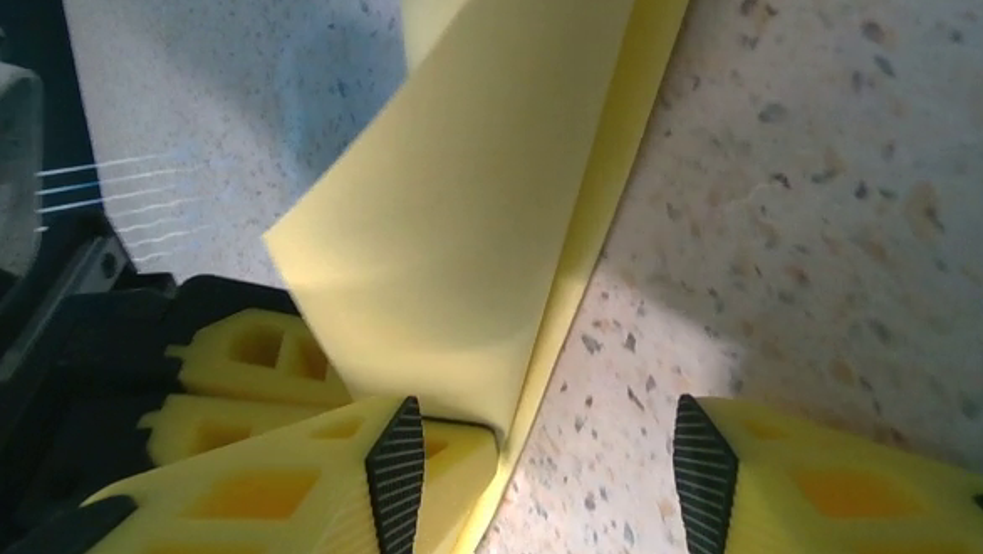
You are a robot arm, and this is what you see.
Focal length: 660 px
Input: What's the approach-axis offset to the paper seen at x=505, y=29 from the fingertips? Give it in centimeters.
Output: approx. 2.0 cm
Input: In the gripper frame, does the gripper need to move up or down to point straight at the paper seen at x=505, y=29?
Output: up
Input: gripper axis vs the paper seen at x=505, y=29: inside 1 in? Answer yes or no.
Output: no
